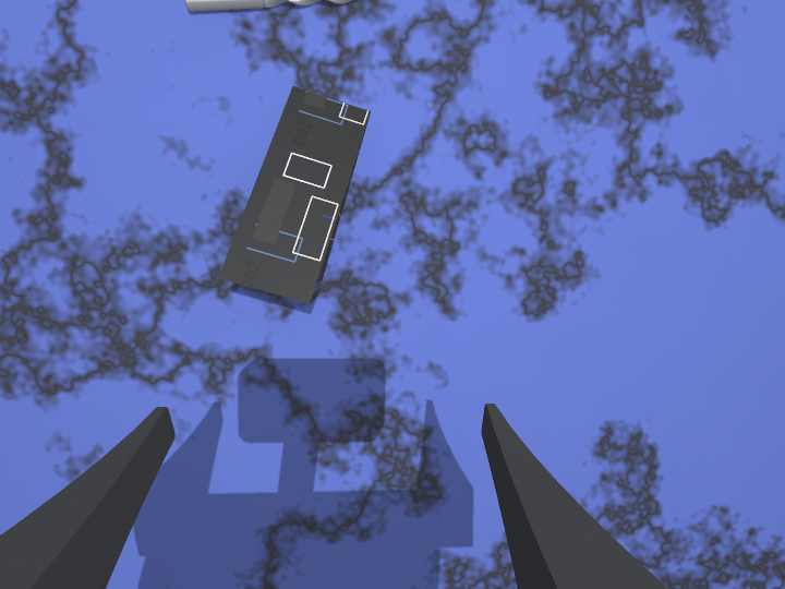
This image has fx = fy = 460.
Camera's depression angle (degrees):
83
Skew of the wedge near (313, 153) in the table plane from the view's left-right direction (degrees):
73
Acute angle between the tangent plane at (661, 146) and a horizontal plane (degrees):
0
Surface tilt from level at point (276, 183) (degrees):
21
